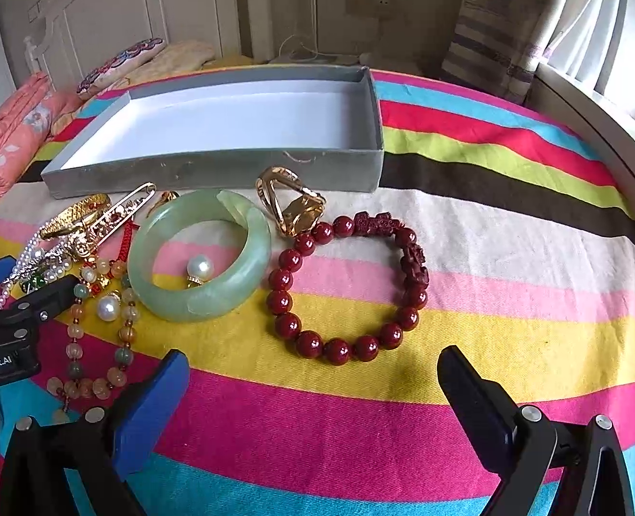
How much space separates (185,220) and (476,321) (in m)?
0.17

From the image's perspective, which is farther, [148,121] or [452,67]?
[452,67]

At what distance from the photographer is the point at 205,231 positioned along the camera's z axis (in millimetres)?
165

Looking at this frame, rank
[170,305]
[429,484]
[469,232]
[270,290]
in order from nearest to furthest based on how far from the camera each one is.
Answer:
1. [429,484]
2. [170,305]
3. [270,290]
4. [469,232]

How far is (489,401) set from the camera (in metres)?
0.07

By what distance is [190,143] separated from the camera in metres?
0.23

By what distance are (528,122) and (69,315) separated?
0.50 meters

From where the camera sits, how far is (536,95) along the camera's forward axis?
41.2 cm

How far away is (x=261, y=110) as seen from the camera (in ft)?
0.84

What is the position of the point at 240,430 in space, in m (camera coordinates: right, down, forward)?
(-0.031, 0.069, 0.102)

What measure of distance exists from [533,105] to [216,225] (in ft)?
2.11

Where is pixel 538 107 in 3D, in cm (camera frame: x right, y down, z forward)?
(44.4, -30.7, 41.5)

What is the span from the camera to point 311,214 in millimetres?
154

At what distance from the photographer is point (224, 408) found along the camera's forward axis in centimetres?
10.7

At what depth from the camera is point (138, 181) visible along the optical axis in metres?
0.18

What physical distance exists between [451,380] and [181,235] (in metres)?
0.16

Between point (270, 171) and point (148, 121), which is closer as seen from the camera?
point (270, 171)

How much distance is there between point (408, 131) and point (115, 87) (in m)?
0.94

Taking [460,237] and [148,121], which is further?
[148,121]

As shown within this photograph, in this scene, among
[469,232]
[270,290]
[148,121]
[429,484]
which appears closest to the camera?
[429,484]

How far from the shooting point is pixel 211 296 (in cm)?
12.0

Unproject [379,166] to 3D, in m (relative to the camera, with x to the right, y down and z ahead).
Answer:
(0.036, -0.054, 0.166)

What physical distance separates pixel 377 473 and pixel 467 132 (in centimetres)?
28.4
